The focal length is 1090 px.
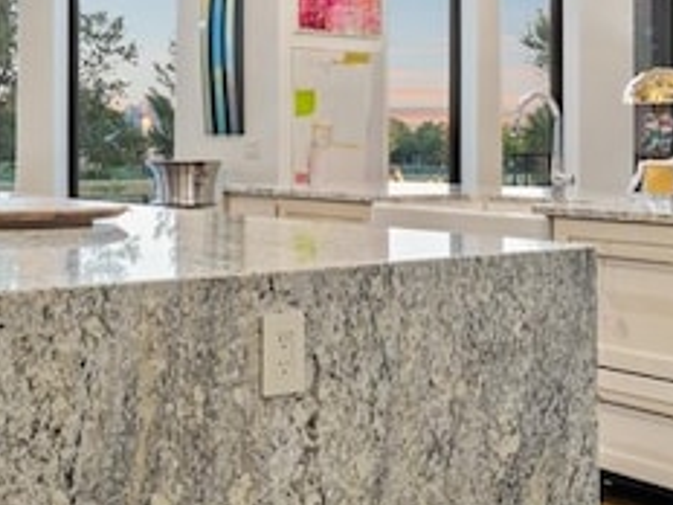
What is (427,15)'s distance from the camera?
291 inches

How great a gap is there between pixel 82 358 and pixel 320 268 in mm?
426

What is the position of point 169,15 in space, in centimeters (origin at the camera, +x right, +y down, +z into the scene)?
(-112, -159, 719)

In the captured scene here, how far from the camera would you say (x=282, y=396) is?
1639mm

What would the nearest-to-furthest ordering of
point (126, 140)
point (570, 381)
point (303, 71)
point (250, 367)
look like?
point (250, 367) → point (570, 381) → point (303, 71) → point (126, 140)

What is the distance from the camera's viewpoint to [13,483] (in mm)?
1374

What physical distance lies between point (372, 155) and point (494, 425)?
192 inches

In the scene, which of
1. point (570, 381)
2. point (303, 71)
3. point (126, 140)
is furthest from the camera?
point (126, 140)

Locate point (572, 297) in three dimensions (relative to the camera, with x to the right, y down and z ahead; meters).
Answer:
(0.42, 0.08, 2.06)

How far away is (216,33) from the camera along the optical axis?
6.50 m

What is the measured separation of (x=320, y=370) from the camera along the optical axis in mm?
1690

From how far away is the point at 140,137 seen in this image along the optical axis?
7456 millimetres

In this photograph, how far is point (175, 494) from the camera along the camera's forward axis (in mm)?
1534

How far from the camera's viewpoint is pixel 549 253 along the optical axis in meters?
2.03

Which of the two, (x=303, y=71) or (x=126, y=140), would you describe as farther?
(x=126, y=140)

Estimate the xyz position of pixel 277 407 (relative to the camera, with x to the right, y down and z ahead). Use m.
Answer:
(-0.09, 0.23, 1.64)

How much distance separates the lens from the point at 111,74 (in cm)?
756

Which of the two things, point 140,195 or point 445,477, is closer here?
point 445,477

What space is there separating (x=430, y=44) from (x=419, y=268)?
19.1 ft

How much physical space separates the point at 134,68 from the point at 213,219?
499cm

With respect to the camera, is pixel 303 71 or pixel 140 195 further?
pixel 140 195

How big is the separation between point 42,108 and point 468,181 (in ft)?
10.0

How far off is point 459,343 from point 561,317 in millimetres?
260
